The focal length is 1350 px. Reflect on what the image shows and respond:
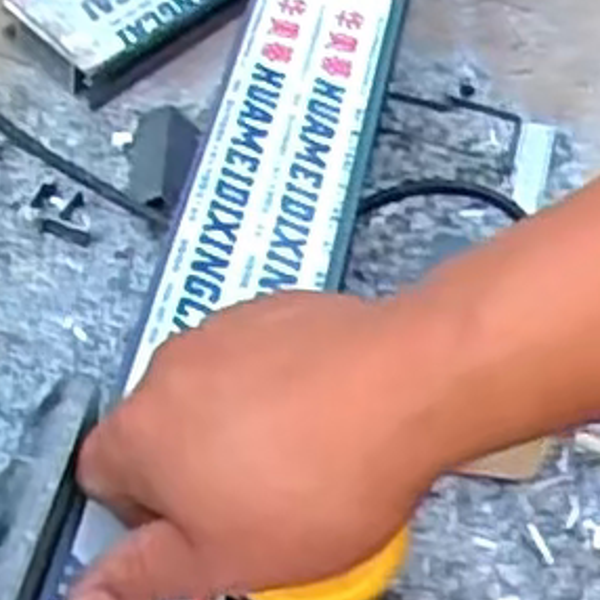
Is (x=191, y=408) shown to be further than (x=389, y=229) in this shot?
No

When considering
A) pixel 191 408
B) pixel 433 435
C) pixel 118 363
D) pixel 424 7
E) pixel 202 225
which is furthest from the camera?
pixel 424 7

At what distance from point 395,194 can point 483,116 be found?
0.284ft

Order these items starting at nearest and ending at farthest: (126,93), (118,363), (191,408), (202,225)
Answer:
(191,408), (202,225), (118,363), (126,93)

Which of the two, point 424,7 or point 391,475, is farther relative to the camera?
point 424,7

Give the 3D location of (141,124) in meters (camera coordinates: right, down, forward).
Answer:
(-0.087, -0.096, 0.736)

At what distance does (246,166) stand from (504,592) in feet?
0.712

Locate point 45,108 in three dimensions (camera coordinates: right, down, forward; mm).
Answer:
(-144, -108, 749)

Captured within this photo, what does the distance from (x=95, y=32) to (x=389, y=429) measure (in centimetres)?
42.4

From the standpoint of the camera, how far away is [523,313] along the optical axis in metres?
0.380

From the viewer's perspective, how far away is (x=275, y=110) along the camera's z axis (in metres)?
0.625

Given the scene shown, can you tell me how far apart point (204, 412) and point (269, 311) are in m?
0.049

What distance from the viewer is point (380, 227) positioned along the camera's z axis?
0.720m

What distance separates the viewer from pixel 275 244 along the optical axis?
58.1cm

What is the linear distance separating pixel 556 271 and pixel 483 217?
0.353 meters

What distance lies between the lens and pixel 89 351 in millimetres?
657

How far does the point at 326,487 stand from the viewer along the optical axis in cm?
40.3

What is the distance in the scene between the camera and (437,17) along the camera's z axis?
0.836m

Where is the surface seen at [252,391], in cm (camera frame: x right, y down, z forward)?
(-1.4, 2.7, 41.3)

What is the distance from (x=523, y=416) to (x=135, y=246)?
1.146 feet

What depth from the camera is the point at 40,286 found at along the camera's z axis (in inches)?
26.73

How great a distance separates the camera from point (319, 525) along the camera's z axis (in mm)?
408

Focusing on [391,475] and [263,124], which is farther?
[263,124]
